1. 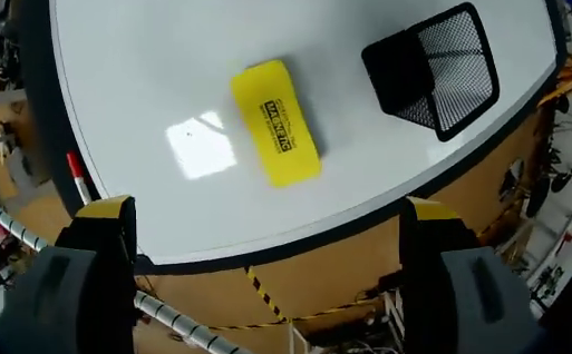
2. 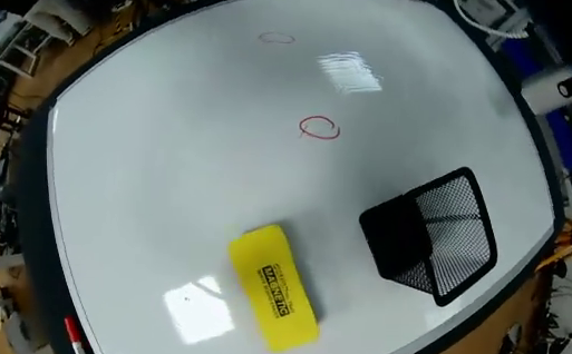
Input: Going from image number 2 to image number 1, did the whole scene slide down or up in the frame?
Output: Up.
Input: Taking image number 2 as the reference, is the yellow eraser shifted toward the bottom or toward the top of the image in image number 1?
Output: Toward the top.
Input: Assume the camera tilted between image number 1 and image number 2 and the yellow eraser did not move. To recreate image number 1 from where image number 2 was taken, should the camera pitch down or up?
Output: Down.
